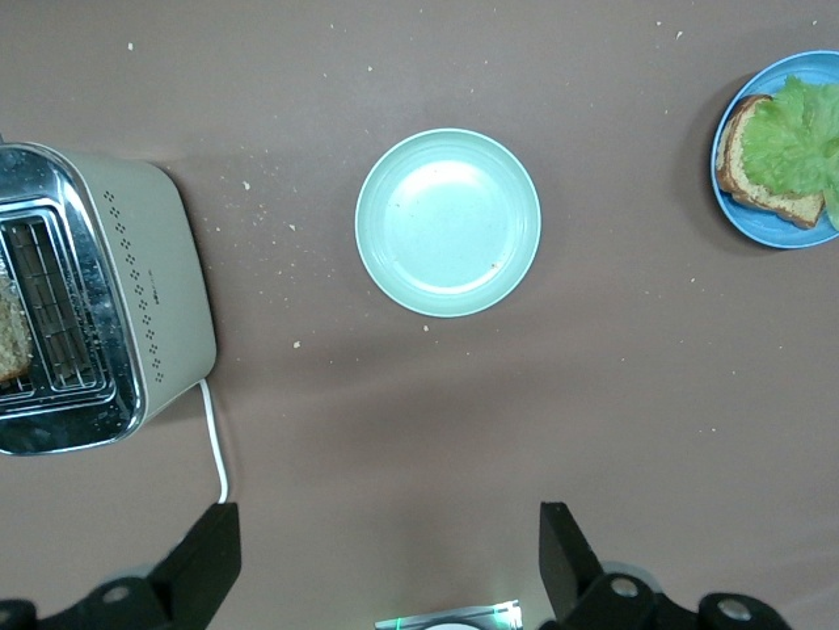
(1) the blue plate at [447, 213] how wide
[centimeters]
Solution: About 19.8 centimeters.
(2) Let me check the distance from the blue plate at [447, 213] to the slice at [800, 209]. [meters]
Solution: About 0.376 meters.
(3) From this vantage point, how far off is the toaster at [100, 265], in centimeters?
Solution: About 39.0 centimeters.
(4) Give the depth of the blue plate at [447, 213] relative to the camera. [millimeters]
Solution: About 556 millimeters.
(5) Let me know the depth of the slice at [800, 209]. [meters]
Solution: About 0.537 meters.
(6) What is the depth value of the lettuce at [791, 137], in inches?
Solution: About 20.2 inches.
